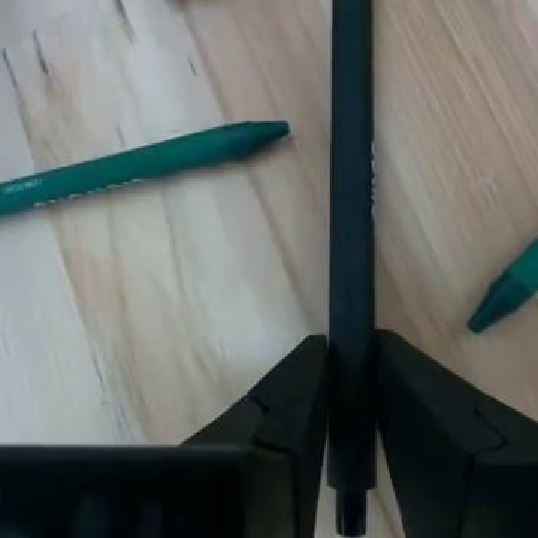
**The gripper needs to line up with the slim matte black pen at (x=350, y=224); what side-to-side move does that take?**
left 3 millimeters

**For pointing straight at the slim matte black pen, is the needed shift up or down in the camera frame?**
up

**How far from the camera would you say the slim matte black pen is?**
89 millimeters

